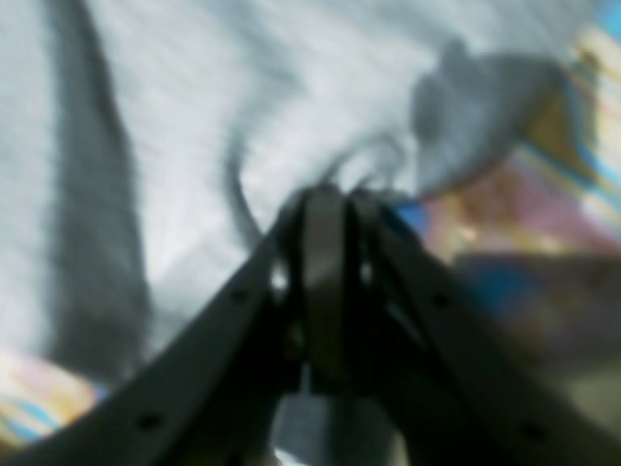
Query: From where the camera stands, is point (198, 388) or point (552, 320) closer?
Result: Point (198, 388)
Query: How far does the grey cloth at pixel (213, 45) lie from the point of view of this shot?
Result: 115 millimetres
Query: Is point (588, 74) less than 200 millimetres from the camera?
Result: Yes
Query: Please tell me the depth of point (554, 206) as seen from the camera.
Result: 110 millimetres
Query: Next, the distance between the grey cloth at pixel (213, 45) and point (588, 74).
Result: 87 millimetres
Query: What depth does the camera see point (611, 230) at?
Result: 108 millimetres
